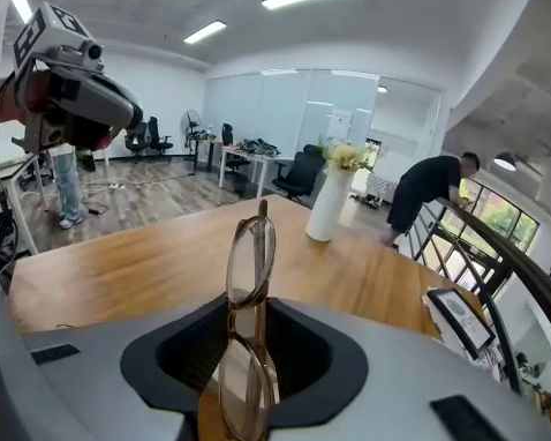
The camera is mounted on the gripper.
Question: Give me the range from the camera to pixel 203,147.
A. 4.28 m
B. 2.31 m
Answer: A

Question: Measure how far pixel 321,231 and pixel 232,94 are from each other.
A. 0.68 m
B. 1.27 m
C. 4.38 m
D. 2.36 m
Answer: C

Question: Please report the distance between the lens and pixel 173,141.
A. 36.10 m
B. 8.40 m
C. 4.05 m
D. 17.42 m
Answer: C

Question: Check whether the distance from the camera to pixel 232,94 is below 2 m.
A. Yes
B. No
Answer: B

